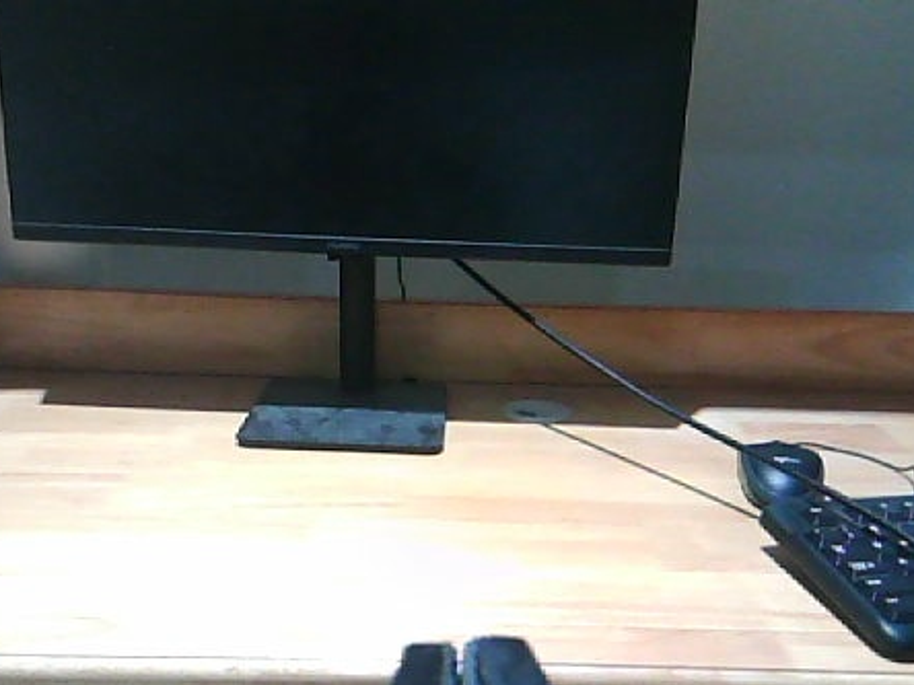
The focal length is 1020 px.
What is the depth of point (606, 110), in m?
0.814
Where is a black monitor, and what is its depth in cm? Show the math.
Pixel: (344, 124)
Edges: (13, 227), (674, 227)
Apparent size = 674 - 13 = 661 px
Real size ≈ 53.7 cm
Distance = focal length · real size / apparent size = 1020 · 53.7 / 661 = 82.9 cm
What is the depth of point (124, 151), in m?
0.816
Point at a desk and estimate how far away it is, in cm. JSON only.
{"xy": [219, 558], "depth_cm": 66.2}
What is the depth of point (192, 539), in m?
0.685
